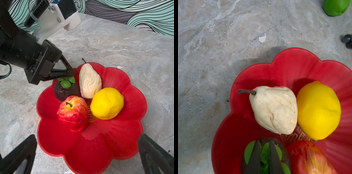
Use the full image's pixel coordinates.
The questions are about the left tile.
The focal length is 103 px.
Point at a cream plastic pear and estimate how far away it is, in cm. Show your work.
Location: (89, 81)
Endpoints: (90, 64), (90, 98)
Size in pixels = 98 - 64 = 34 px
True size ~ 8.6 cm
Depth = focal length * true size / size in pixels = 103 * 8.6 / 34 = 26.1 cm
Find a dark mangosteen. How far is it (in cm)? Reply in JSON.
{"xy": [65, 91], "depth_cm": 24.7}
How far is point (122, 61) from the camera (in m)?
0.394
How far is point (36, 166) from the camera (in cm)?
21.7
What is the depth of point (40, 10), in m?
0.151
